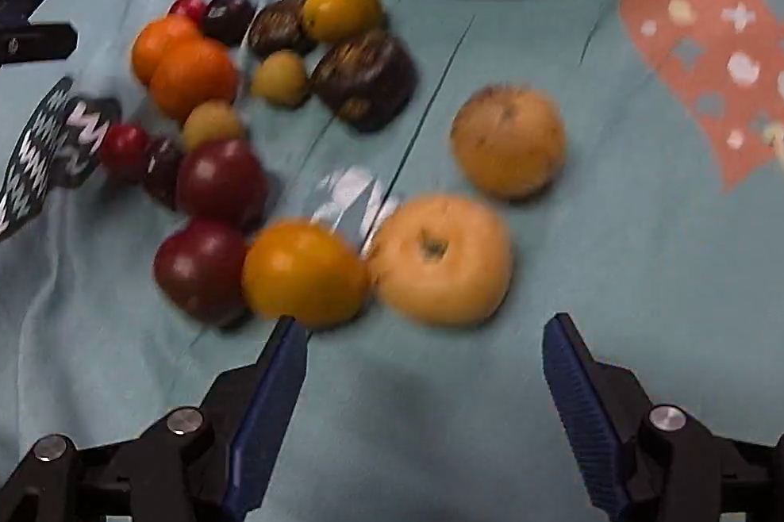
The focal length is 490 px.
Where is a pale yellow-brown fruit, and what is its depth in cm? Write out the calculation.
Pixel: (510, 132)
Endpoints: (484, 89), (535, 192)
Apparent size = √((535 − 484)² + (192 − 89)²) = 115 px
True size ≈ 4.0 cm
Depth = focal length × true size / apparent size = 490 × 4.0 / 115 = 17.0 cm
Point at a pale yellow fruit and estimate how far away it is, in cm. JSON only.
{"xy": [281, 78], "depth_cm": 21.5}
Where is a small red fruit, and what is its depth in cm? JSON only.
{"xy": [122, 153], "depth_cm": 21.0}
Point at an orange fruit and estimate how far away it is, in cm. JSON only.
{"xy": [197, 71], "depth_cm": 20.8}
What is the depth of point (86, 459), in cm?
6.4
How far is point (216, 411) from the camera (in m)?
0.079
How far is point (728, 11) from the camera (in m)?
0.203
